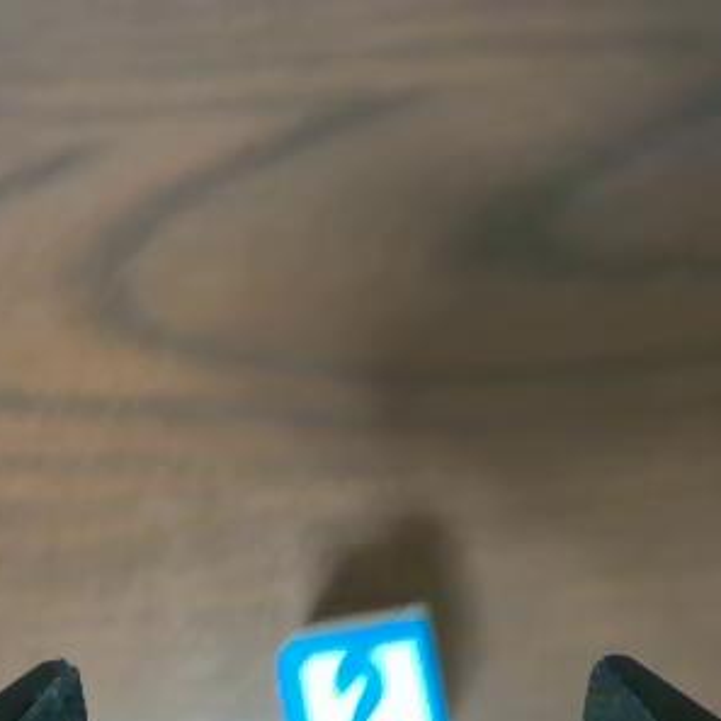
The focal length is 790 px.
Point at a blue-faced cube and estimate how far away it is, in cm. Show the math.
Position in the image: (362, 693)
Edges: (284, 718), (442, 691)
Size in pixels = √((442 − 284)² + (718 − 691)²) = 160 px
True size ≈ 3.1 cm
Distance = focal length × true size ÷ size in pixels = 790 × 3.1 ÷ 160 = 15.3 cm
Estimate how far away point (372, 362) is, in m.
0.192
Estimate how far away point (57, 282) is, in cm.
20.6
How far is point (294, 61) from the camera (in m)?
0.206
